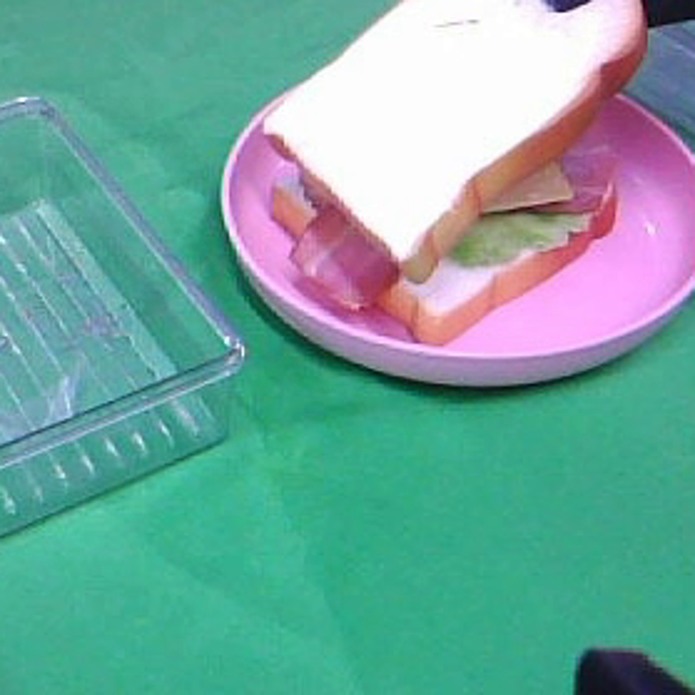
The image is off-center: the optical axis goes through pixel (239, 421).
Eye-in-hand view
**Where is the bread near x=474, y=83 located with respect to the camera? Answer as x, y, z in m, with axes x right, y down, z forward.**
(0.090, -0.129, 0.469)

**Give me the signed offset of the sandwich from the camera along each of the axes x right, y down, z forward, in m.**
(0.078, -0.089, 0.460)

